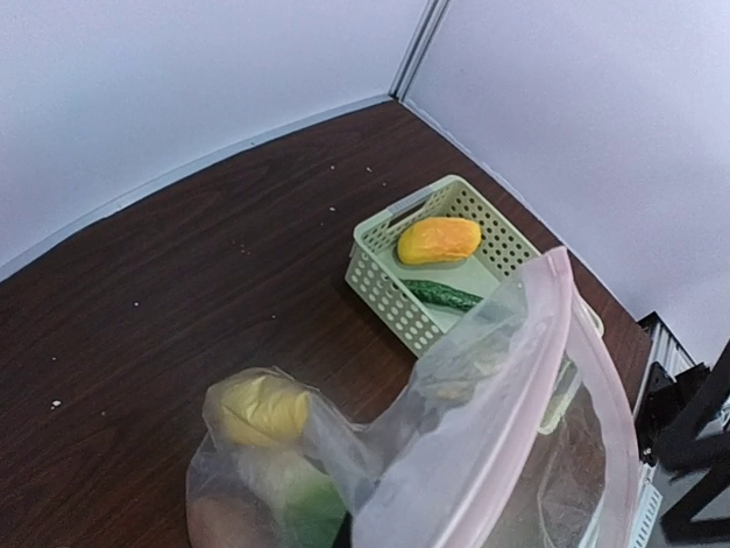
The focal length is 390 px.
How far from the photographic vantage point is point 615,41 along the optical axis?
46.0cm

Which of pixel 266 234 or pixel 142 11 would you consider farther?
pixel 266 234

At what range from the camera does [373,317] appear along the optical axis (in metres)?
0.45

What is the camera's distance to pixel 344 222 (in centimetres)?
52.3

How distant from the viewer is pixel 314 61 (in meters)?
0.55

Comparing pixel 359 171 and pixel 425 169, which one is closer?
pixel 359 171

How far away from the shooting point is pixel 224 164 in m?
0.52

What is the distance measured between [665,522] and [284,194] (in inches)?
20.56

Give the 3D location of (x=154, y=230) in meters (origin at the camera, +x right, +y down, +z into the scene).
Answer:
(-0.258, -0.055, 0.431)

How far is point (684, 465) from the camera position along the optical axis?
91 millimetres

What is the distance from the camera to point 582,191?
0.63 metres

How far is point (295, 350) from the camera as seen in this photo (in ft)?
1.33

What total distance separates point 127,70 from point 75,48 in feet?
0.24

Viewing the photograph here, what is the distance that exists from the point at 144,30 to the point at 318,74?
314 mm

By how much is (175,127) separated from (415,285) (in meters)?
0.37

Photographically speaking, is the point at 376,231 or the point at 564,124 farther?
the point at 564,124

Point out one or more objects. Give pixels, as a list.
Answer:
- bag [483, 464]
- pinkish zipper [521, 428]

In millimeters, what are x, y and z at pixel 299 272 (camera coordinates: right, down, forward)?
(-77, -2, 459)
